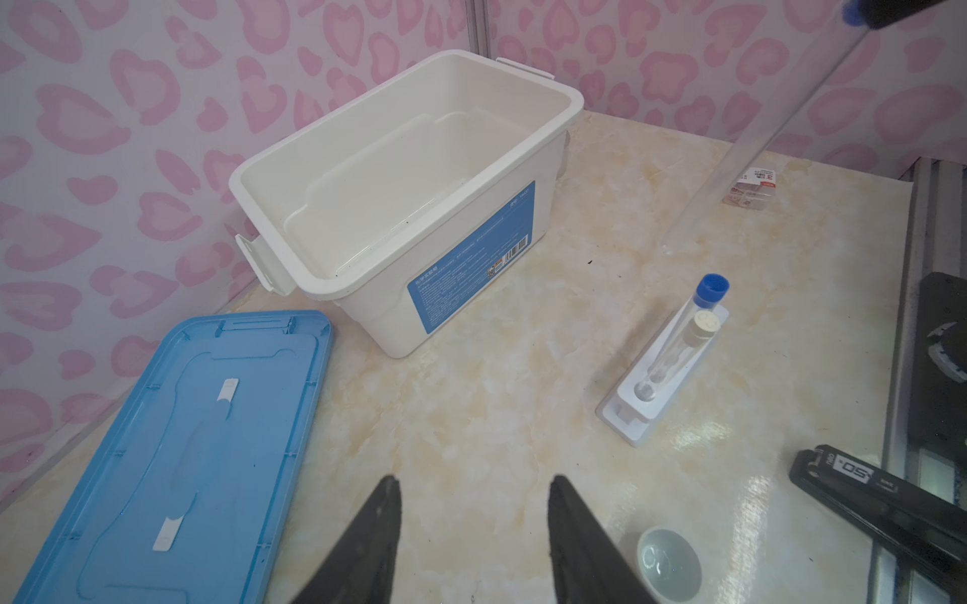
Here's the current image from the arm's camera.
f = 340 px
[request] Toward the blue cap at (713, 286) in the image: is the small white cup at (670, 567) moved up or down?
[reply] up
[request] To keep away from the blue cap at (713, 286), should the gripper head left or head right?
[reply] left
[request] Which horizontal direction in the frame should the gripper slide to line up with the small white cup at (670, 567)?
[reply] right
